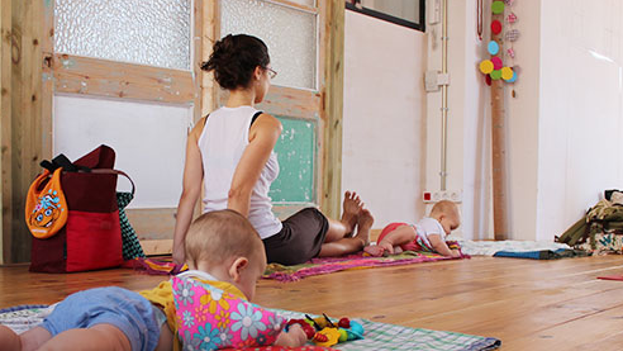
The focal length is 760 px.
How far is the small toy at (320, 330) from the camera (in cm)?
165.8
